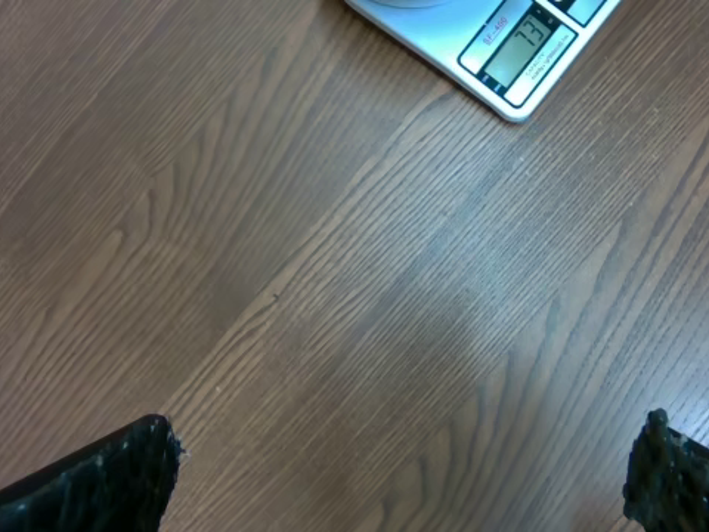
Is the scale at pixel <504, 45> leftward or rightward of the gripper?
right
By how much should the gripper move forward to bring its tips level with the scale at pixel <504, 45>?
29.2 centimetres
